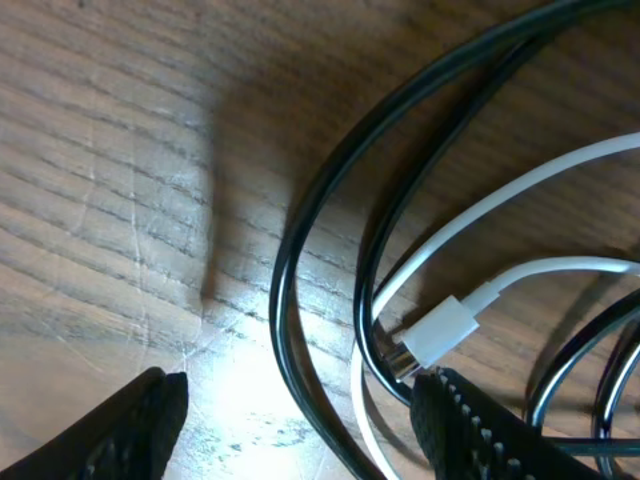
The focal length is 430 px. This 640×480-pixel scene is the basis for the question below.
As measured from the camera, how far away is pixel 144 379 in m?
0.08

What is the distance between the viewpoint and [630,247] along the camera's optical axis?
10.3cm

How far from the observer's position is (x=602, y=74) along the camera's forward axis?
0.294 ft

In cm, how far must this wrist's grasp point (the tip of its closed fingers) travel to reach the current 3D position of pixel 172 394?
3.0

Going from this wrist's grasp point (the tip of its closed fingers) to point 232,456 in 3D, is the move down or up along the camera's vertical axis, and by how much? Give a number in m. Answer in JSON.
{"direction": "down", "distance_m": 0.032}

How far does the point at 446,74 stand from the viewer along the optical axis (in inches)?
3.52

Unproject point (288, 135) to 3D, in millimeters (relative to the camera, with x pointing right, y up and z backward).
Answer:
(-7, 23, -94)

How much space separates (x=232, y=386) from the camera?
119 millimetres

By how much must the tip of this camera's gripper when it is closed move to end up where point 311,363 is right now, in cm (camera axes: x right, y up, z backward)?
(0.2, 0.1, -2.1)

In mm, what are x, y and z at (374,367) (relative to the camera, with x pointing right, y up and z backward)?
(14, -33, -114)

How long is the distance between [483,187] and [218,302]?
0.228ft

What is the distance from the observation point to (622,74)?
9.0 centimetres

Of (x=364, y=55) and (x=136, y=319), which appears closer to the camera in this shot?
(x=364, y=55)

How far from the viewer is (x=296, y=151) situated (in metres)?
0.10

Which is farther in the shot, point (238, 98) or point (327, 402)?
point (327, 402)

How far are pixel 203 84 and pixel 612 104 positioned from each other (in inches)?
3.37

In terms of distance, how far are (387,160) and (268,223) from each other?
3.1 centimetres

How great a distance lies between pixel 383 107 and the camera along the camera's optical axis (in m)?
0.09

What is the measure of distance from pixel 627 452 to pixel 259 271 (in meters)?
0.11

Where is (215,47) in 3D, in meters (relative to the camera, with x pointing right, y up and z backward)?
(-0.022, 0.040, -0.088)

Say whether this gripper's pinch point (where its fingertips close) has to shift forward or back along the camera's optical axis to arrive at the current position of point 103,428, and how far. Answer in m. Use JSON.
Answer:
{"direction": "back", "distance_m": 0.031}

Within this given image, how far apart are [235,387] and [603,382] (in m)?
0.10

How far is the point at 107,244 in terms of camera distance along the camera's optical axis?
104mm

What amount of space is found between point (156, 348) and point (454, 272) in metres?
0.08

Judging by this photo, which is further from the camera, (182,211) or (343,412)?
(343,412)
